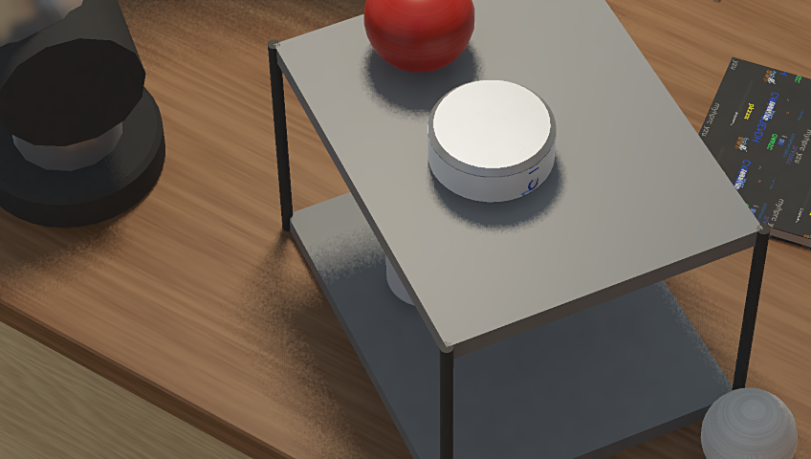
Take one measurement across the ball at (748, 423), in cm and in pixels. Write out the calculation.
Physical size ≈ 6.3 cm
Edges: (702, 423), (795, 423)
Size in the image = 795 - 702 = 93 px
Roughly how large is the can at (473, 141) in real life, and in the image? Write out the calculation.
Physical size ≈ 8.4 cm
Edges: (427, 141), (555, 141)
Size in the image = 555 - 427 = 128 px
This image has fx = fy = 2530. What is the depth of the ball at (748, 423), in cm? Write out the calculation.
Distance = focal length * physical size / size in the image = 2530 * 6.3 / 93 = 171.4 cm
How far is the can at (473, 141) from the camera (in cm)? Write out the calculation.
Distance = focal length * physical size / size in the image = 2530 * 8.4 / 128 = 166.0 cm
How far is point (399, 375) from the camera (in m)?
1.819
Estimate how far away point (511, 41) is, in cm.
176.5
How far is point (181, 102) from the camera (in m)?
2.005
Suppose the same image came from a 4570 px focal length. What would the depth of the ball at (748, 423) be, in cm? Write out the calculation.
Distance = focal length * physical size / size in the image = 4570 * 6.3 / 93 = 309.6 cm
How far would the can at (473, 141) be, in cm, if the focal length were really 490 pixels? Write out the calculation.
Distance = focal length * physical size / size in the image = 490 * 8.4 / 128 = 32.2 cm
